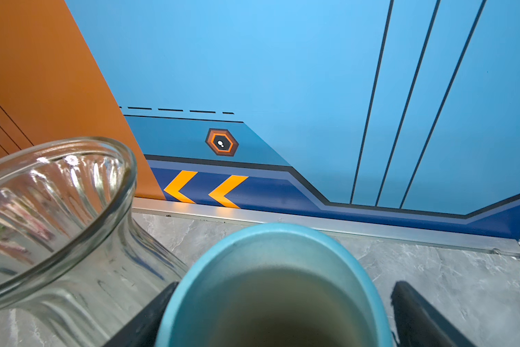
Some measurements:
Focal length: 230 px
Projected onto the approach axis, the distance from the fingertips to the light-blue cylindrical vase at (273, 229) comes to 1.0 centimeters.
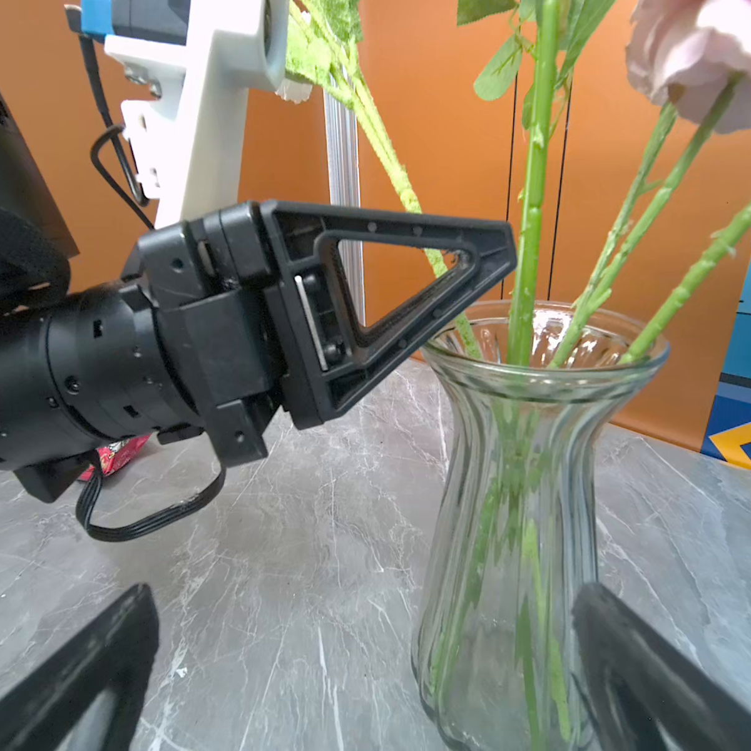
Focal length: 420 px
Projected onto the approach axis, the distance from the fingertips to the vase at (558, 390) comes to 6.1 centimeters.
